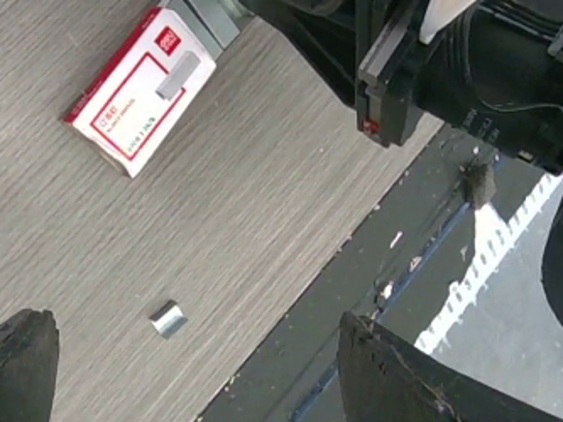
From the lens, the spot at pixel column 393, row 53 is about 0.20 meters away.
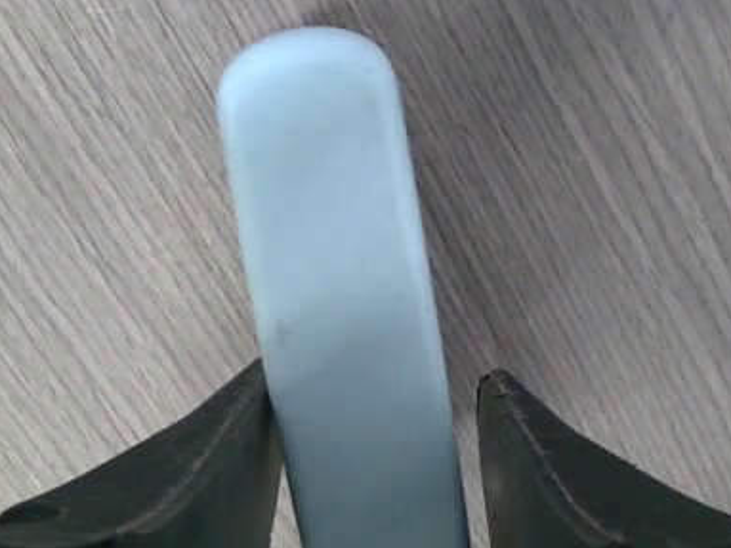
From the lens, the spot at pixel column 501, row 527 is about 0.11 meters away.
